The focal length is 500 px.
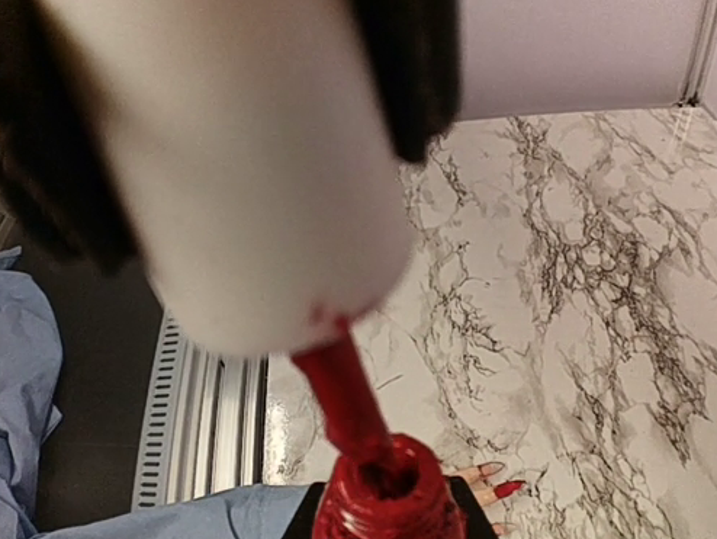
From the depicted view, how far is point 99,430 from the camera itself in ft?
1.55

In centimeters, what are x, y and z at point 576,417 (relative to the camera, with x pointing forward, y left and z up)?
(41.6, -19.8, -13.7)

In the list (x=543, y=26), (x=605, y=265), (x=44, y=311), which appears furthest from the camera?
(x=543, y=26)

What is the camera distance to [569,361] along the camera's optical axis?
453 mm

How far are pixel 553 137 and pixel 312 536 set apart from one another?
0.71 metres

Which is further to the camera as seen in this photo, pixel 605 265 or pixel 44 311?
pixel 44 311

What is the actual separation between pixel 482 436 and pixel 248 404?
0.23m

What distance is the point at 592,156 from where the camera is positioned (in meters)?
0.64

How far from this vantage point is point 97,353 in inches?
21.24

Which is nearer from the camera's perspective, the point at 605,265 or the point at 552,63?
the point at 605,265

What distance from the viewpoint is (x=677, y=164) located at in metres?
0.61

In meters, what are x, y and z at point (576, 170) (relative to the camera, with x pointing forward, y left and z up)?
(0.625, -0.295, 0.132)

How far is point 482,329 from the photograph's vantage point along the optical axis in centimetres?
49.3

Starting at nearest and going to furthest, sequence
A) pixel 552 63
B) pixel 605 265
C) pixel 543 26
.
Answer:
1. pixel 605 265
2. pixel 543 26
3. pixel 552 63

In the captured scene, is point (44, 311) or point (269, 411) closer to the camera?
point (269, 411)

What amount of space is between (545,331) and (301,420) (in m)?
0.26

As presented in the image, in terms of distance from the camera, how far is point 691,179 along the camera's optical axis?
58.7cm

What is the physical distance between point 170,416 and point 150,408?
0.03 metres

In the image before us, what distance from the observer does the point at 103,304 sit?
1.924 feet

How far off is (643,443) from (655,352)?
0.10m

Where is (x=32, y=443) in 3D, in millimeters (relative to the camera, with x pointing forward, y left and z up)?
(423, 337, -182)

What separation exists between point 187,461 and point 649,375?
456 mm

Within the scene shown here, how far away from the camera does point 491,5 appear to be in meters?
0.65
